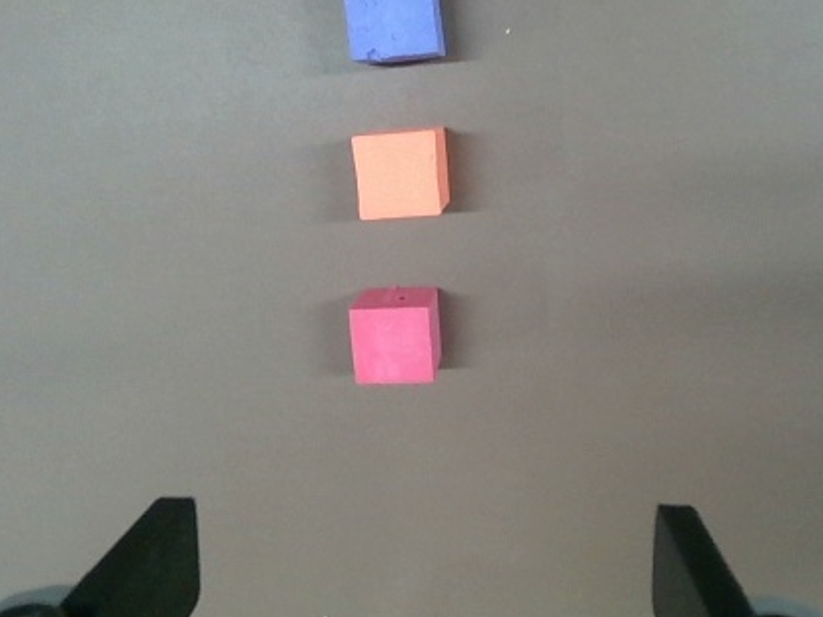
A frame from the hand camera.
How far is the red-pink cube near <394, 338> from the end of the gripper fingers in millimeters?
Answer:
~418 mm.
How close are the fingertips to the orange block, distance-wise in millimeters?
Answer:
~407 mm.
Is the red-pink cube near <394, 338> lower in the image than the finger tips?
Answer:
No.
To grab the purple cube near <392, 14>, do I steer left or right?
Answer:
Left.
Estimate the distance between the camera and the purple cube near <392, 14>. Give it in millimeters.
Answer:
~531 mm.
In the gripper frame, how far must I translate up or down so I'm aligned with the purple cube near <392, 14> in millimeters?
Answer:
Up 195 mm.
